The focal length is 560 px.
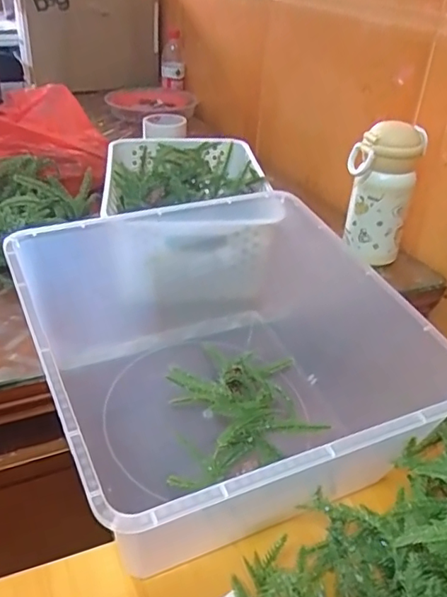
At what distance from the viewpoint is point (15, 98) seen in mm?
1006

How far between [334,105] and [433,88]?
20.81 inches

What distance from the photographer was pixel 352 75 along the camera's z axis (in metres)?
1.20

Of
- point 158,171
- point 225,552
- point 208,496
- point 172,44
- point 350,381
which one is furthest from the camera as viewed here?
point 172,44

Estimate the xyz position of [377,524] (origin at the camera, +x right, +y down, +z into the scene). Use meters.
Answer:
(0.106, 0.156, 0.385)

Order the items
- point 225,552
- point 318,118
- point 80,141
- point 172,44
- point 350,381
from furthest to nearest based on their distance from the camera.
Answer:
point 172,44, point 318,118, point 80,141, point 350,381, point 225,552

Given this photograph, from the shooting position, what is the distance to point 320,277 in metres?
0.62

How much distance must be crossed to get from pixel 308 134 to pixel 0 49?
4.004ft

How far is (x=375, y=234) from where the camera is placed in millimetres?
764

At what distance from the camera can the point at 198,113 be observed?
1.51 m

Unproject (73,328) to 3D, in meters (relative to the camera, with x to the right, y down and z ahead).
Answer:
(-0.167, 0.033, 0.609)

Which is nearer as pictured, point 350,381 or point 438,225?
point 350,381

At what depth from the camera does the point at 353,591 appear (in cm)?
39.4

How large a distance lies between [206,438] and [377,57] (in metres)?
0.96

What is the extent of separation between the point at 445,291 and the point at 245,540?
0.49 m

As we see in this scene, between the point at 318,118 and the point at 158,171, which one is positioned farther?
the point at 318,118

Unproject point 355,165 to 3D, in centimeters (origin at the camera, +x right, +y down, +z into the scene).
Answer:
(17.4, -17.5, 74.8)

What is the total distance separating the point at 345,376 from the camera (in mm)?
578

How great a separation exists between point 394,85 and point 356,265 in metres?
0.79

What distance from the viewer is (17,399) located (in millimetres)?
563

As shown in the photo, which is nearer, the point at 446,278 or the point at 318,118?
the point at 446,278

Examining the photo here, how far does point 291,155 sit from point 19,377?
94.7 cm

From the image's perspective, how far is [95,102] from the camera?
1.69 meters
